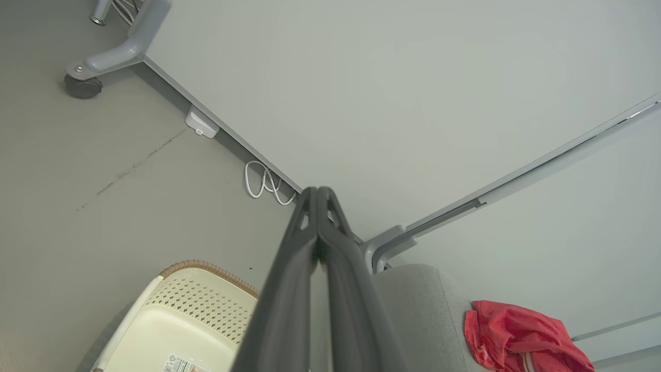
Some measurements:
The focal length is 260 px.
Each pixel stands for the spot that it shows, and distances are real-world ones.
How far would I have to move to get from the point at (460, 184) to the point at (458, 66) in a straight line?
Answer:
Around 36.2cm.
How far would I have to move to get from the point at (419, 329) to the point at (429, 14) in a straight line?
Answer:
Around 68.5cm.
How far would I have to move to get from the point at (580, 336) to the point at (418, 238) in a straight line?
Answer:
Around 107.5cm.
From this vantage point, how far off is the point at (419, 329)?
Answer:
Around 56.9cm.
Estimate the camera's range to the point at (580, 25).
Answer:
Around 54.2cm.
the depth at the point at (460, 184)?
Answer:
Around 82.2cm.
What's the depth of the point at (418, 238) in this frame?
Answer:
Around 98.3cm.
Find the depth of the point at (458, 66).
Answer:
Around 61.7cm.
